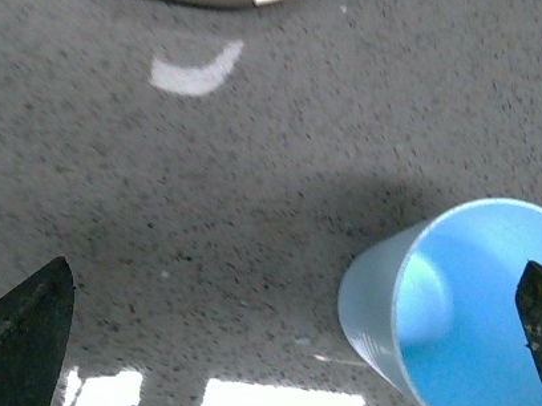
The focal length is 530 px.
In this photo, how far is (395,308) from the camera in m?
0.165

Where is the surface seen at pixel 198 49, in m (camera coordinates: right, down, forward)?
(-0.035, -0.075, 0.254)

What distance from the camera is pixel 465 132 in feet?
0.907

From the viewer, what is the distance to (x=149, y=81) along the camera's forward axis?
246 mm

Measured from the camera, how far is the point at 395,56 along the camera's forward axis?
27.5 cm

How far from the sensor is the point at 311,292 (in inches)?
9.69

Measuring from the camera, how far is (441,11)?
28.7 centimetres

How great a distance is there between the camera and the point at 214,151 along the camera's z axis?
24.7cm

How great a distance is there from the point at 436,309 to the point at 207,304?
0.348 ft

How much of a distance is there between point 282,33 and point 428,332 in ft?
0.524

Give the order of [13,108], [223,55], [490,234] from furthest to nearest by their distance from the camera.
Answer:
[223,55] > [13,108] > [490,234]

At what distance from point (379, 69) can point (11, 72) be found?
17.8 cm

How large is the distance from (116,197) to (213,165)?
0.046 meters

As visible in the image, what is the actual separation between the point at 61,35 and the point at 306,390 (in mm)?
198

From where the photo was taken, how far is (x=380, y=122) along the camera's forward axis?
267mm

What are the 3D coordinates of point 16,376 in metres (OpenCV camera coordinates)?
(-0.039, 0.026, 0.079)

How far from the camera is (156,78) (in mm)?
247

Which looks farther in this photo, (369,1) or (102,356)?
(369,1)

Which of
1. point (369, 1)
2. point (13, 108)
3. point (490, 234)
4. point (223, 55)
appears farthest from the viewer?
point (369, 1)

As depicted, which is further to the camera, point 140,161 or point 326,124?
point 326,124

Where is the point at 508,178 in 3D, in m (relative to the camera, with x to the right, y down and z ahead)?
(0.121, -0.013, 0.277)

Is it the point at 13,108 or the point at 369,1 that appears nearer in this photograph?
the point at 13,108

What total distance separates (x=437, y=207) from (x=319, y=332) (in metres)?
0.085
